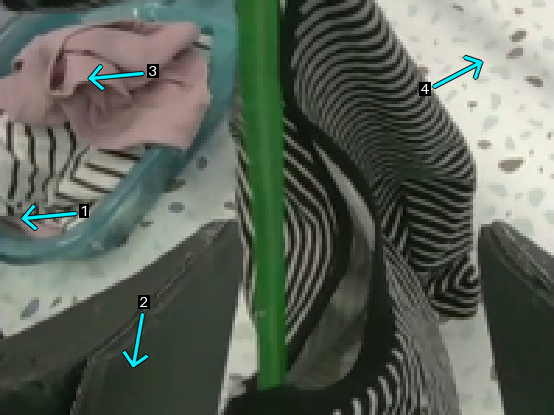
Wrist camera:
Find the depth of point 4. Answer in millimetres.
The camera is 668 mm from point 4.
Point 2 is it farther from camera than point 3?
no
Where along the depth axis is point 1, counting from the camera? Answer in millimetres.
I'd say 658 mm.
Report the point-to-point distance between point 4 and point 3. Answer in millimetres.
Approximately 376 mm.
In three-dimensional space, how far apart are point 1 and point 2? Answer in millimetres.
They're about 612 mm apart.
